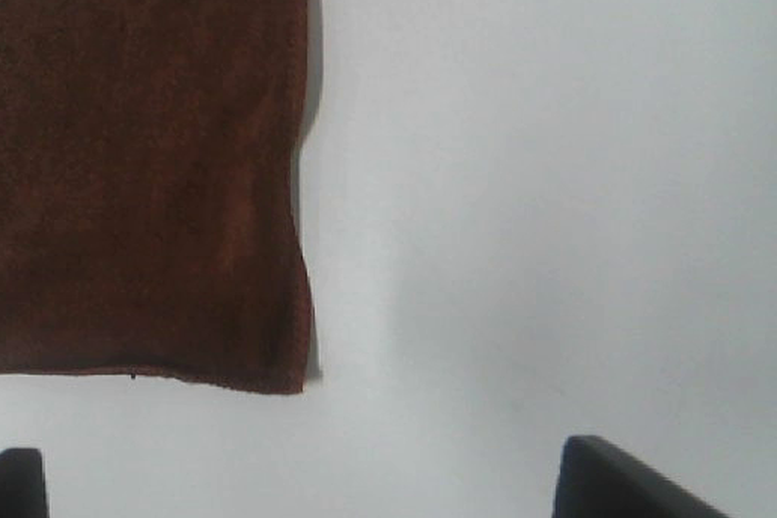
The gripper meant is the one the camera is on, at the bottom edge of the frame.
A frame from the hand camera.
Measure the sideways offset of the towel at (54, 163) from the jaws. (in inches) left by 2.9 inches
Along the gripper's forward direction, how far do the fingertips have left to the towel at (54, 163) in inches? 5.6 inches
